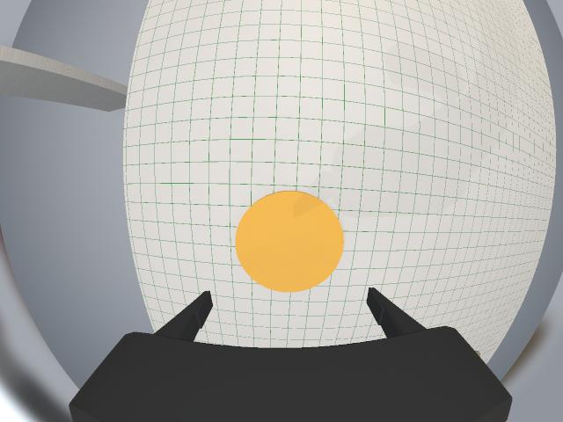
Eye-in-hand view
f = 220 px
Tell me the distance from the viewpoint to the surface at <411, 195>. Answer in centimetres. The surface at <411, 195> sits about 18.9 cm away.
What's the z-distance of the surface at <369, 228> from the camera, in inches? It's 7.8 in away.
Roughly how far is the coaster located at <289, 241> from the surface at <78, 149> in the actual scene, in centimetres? roughly 182.7 cm
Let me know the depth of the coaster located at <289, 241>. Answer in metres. Around 0.197 m.
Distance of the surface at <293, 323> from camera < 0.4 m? yes
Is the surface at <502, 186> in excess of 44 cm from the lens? no
